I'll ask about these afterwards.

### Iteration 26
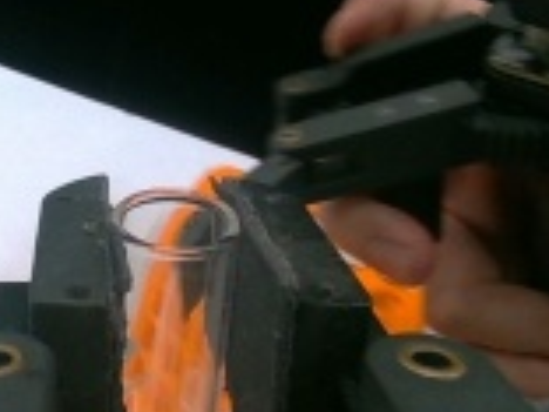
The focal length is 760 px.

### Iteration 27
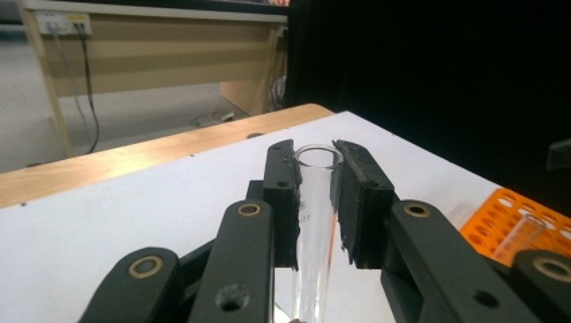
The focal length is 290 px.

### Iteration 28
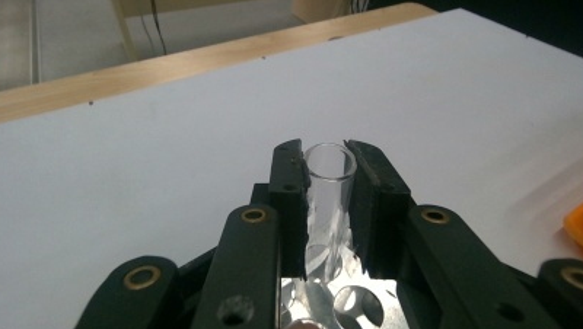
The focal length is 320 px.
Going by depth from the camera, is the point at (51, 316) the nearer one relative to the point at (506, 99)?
yep

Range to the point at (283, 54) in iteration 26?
~113.6 cm

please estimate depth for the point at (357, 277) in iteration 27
~30.0 cm

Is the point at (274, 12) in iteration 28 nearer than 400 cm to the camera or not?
yep

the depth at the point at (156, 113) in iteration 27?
~194.7 cm

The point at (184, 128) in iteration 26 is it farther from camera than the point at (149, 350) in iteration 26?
yep

